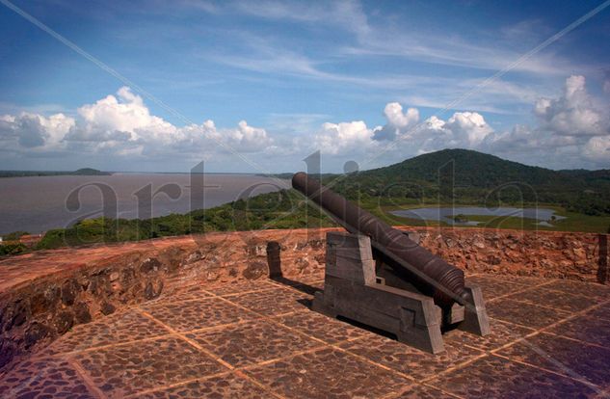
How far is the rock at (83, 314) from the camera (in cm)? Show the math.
Endpoints: (83, 302), (83, 323)
Physical size ≈ 22.4 cm
Apparent size = 323 - 302 = 21 px
Focal length ≈ 450 px
Distance = focal length * physical size / apparent size = 450 * 22.4 / 21 = 480.0 cm
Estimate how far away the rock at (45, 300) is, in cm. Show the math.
Endpoints: (30, 307), (60, 293)
Physical size ≈ 31.5 cm
Apparent size = sqrt((60 - 30)^2 + (307 - 293)^2) = 33 px
Distance = focal length * physical size / apparent size = 450 * 31.5 / 33 = 429.5 cm
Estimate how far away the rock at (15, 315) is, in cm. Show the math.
Endpoints: (8, 302), (8, 330)
Physical size ≈ 23.6 cm
Apparent size = 330 - 302 = 28 px
Distance = focal length * physical size / apparent size = 450 * 23.6 / 28 = 379.3 cm
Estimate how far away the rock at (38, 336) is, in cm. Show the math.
Endpoints: (23, 335), (53, 335)
Physical size ≈ 26.6 cm
Apparent size = 53 - 23 = 30 px
Distance = focal length * physical size / apparent size = 450 * 26.6 / 30 = 399.0 cm
